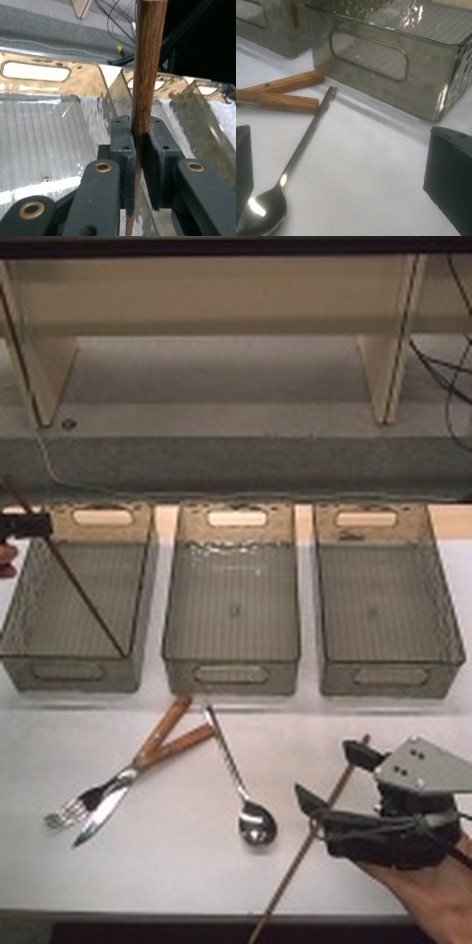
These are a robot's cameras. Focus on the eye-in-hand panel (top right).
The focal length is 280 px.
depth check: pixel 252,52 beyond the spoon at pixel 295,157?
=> yes
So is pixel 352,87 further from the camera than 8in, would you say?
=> yes
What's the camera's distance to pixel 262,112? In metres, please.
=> ~0.271m
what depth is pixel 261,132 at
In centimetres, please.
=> ~25.0cm
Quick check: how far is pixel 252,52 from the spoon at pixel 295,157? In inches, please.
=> ~7.7in
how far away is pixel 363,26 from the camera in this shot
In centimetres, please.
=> ~24.1cm
